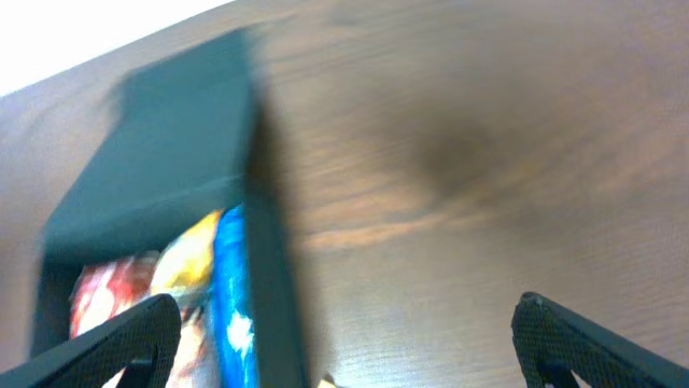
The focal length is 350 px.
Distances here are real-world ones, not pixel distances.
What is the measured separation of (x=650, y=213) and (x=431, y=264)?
0.177m

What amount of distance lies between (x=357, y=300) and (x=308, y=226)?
0.084m

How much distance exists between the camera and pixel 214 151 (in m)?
0.305

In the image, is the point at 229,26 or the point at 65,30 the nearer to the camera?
the point at 229,26

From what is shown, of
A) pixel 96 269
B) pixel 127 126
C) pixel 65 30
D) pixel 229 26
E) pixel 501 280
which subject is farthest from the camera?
pixel 65 30

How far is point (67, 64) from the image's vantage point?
51.3cm

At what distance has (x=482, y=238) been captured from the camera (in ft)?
0.983

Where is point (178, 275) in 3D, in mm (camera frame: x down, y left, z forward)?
(66, 131, 279)

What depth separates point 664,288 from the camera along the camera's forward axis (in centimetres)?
25.9

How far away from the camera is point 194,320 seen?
0.264 m

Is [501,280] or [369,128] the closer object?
[501,280]

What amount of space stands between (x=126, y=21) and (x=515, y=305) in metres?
0.598

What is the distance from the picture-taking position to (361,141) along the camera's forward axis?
357mm

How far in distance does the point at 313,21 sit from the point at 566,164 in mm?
320

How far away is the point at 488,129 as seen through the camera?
0.330 m

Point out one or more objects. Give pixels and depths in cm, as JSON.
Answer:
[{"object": "container", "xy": [173, 151], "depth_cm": 32.3}]

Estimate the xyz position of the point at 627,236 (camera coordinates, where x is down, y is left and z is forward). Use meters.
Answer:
(0.035, -0.228, 0.275)

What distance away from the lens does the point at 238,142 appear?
307 millimetres
